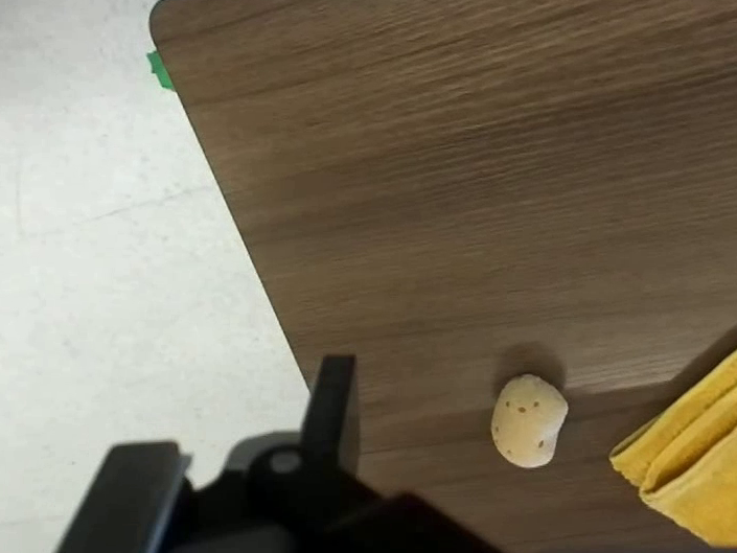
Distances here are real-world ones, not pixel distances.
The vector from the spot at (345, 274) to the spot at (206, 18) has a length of 158 mm.
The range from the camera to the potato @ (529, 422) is 428 mm.
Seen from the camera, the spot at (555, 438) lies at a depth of 434 mm.
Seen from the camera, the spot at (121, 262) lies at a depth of 1430 mm.
